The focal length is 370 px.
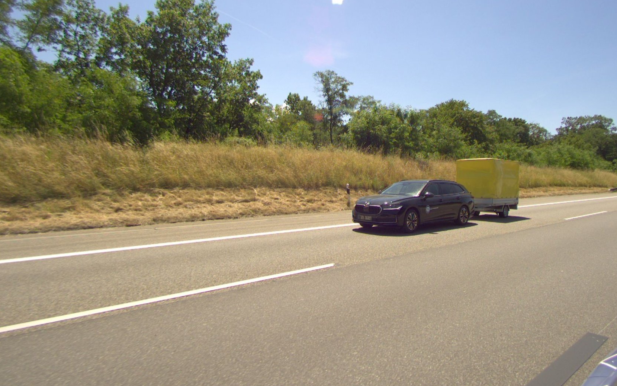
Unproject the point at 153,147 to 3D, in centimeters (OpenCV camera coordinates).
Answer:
(-650, -182, 1555)

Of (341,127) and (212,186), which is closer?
(212,186)

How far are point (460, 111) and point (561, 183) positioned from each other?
13357 millimetres

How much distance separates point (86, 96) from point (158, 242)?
9.87 metres

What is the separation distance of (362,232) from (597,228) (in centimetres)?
707

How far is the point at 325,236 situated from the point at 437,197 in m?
3.93

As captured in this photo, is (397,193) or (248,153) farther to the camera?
(248,153)

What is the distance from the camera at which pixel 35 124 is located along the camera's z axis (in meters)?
14.7

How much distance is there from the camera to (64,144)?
1375cm

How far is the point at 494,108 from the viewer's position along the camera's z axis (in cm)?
5500

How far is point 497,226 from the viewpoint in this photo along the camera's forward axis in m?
11.2

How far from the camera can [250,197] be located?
1528 cm

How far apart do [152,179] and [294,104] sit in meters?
37.9

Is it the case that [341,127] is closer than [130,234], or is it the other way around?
[130,234]

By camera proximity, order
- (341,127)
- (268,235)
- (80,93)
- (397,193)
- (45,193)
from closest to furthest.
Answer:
(268,235) → (397,193) → (45,193) → (80,93) → (341,127)

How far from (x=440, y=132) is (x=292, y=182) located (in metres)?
21.6

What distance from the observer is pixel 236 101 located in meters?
27.2

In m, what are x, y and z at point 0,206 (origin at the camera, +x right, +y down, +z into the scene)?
(-8.87, 0.37, 10.84)

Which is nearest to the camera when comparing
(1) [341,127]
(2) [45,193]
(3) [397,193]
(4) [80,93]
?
(3) [397,193]

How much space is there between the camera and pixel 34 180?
11825 mm

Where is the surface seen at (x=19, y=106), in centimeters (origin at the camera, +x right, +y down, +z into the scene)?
(-1084, -314, 1398)

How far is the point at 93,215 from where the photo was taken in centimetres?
1139

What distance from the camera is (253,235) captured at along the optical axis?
31.6 feet
